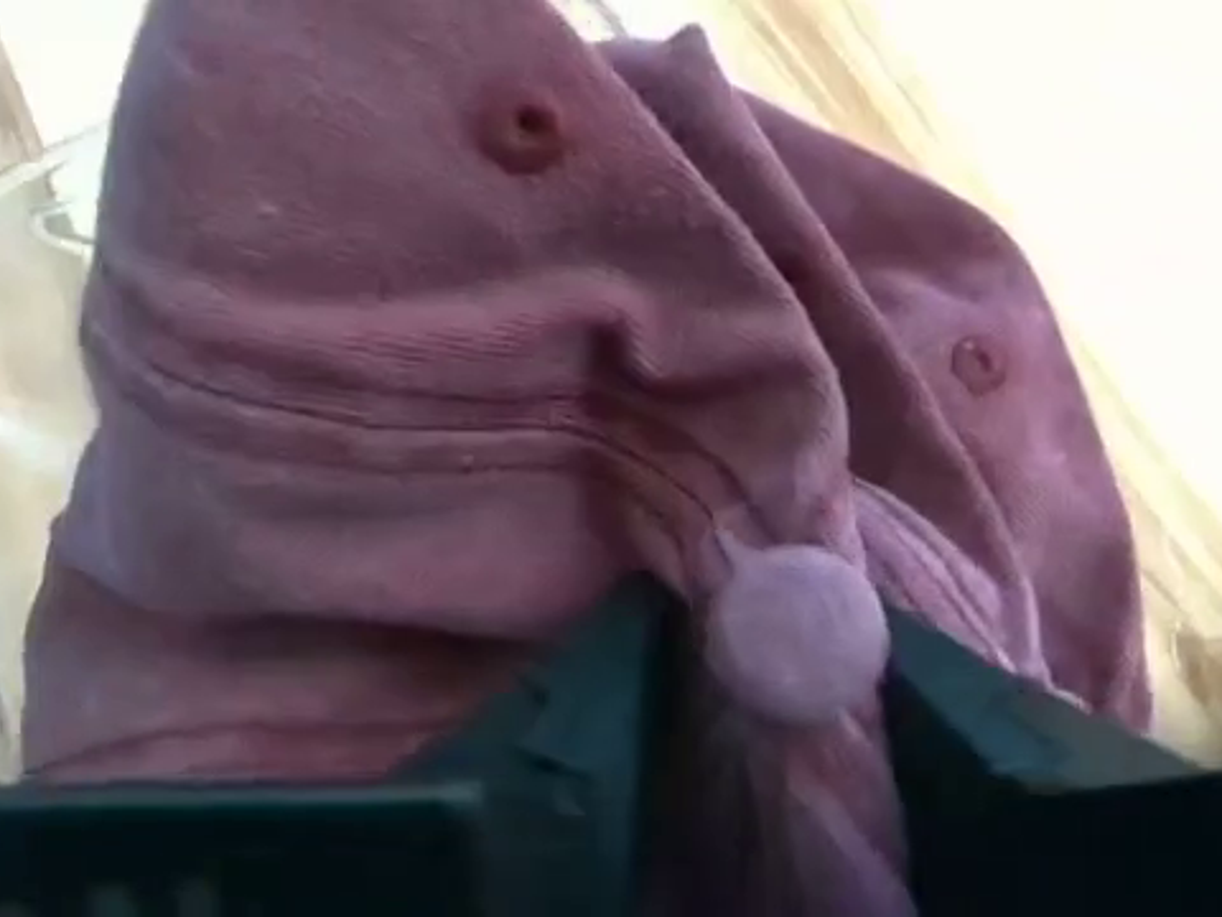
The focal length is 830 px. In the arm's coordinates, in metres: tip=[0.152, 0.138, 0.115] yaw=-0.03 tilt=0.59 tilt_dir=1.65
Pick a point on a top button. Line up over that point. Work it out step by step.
Top button: at (793, 632)
Where the gripper would land: (747, 600)
Error right in the picture ≈ 0.004 m
Error up in the picture ≈ -0.005 m
Picture right, in the arm's axes = (cos(yaw), sin(yaw)) = (cos(-0.03), sin(-0.03)) = (1.000, -0.030)
Picture up, in the arm's axes = (-sin(yaw), cos(yaw)) = (0.030, 1.000)
Move = error right × picture right + error up × picture up = 0.004 × (1.000, -0.030) + (-0.005) × (0.030, 1.000) = (0.004, -0.005) m
Goal = tip + move = (0.152, 0.138) + (0.004, -0.005) = (0.156, 0.133) m
Length of the move = √(0.004² + (-0.005)²) = 0.006 m
Lined up before the move (within 0.02 m)? 0.006 < 0.02, so yes
